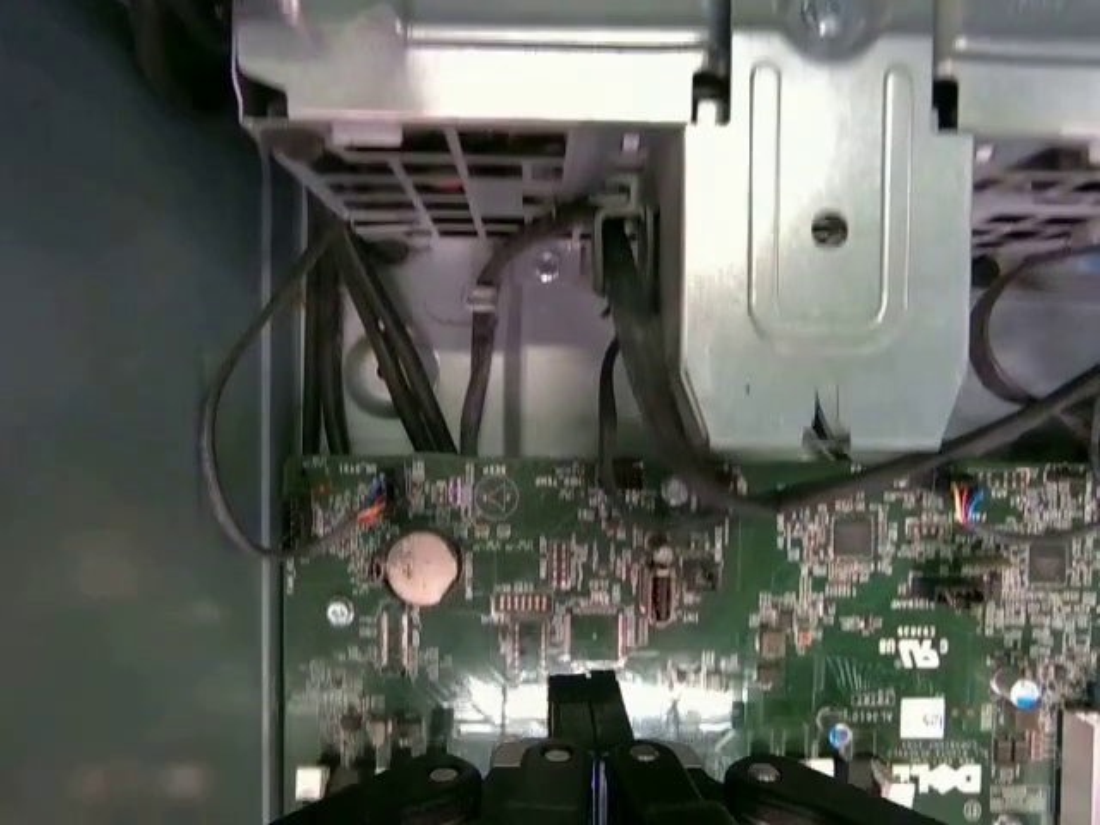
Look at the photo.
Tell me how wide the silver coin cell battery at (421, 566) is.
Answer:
2.0 centimetres
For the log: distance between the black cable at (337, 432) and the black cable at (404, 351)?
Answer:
3.2 centimetres
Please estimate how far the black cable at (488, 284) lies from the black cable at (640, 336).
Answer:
9.1 centimetres
